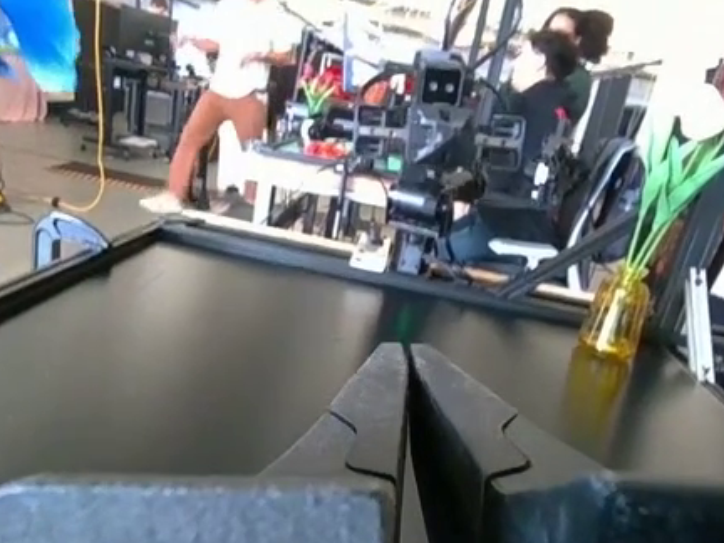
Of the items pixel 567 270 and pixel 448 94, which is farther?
pixel 567 270

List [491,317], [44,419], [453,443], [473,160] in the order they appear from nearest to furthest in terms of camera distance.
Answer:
[453,443], [44,419], [473,160], [491,317]

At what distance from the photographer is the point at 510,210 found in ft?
6.79

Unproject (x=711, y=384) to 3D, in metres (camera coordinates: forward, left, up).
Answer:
(0.630, -0.409, -0.133)

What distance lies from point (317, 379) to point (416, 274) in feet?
1.06

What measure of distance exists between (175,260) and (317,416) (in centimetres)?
37.3

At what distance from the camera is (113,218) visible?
3634 millimetres

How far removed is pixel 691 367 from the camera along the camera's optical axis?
0.67 metres

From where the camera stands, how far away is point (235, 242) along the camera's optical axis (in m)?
0.79

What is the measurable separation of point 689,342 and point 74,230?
2.541ft

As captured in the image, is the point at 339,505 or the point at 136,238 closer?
the point at 339,505

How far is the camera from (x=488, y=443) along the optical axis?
0.07m

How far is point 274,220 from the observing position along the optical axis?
6.293 feet

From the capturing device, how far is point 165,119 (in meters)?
5.21

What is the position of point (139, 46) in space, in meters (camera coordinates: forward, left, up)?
(4.899, 2.007, 2.037)

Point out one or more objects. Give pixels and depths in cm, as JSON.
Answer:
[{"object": "yellow vase", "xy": [614, 314], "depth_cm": 64.3}]

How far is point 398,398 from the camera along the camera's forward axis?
78 mm

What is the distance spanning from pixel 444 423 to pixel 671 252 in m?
0.76
